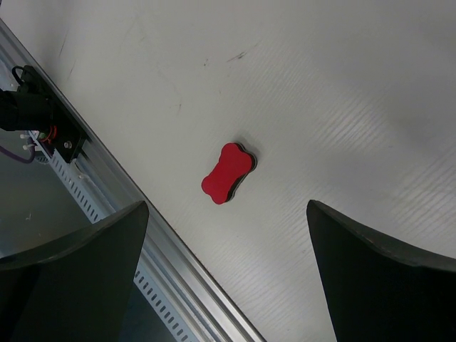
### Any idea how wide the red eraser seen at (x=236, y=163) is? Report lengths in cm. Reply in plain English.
In reality, the red eraser seen at (x=236, y=163) is 3.4cm wide.

